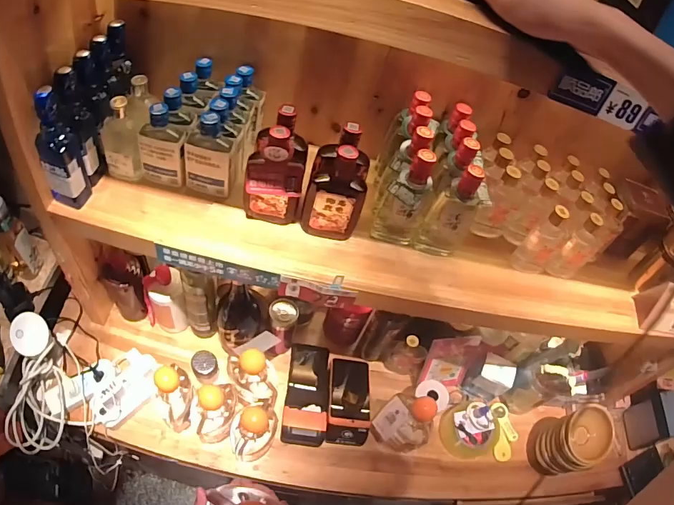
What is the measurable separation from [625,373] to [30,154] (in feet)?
4.051

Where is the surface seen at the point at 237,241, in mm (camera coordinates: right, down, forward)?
(-134, -14, 580)

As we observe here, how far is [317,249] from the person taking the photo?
61.7cm

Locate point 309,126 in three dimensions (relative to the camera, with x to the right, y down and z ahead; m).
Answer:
(-0.046, -0.204, 0.690)

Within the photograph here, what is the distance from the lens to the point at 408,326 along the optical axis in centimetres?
79.7

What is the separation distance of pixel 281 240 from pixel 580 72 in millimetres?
433

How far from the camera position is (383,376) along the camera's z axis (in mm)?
905

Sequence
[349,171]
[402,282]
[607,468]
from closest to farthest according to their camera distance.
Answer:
[349,171], [402,282], [607,468]

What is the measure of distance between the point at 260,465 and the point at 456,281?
499 mm

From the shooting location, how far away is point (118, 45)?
542 mm

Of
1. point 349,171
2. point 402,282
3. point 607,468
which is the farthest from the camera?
point 607,468

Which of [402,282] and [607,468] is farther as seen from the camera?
[607,468]

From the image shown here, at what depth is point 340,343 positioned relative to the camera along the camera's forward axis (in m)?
0.919

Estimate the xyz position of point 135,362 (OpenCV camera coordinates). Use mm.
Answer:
(-378, 212, 742)

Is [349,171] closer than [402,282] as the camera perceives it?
Yes

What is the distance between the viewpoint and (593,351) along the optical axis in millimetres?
977

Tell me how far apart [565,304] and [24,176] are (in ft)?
2.672

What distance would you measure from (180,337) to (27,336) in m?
0.328

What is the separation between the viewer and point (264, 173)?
52.6 centimetres

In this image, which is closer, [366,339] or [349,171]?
[349,171]

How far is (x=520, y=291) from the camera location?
61.5cm

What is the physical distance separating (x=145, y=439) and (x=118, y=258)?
353 millimetres

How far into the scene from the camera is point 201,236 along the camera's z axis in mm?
573
